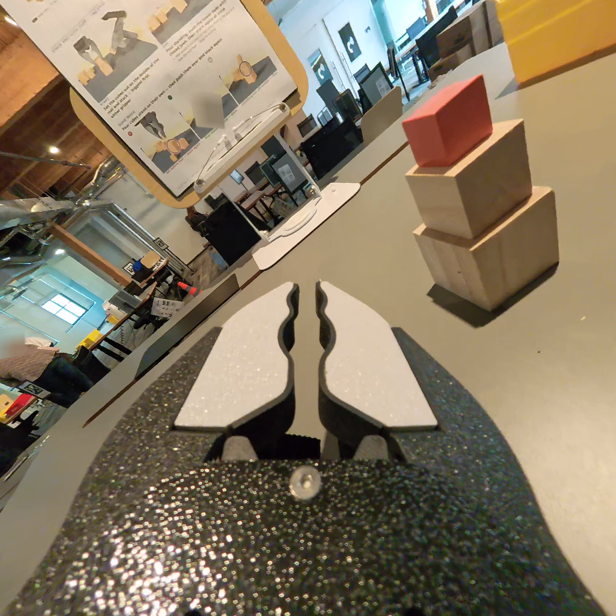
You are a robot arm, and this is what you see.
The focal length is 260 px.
> Where along the depth axis is the point at (12, 31), counting from the camera? In inches, please. Answer in JSON.
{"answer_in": 102.9}
> what is distance of the point at (149, 302) to the camera
In inches, please. Answer in JSON.
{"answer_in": 160.2}
> Where along the depth axis is the point at (591, 168), counting from the camera? In inches, please. Answer in JSON.
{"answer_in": 7.4}
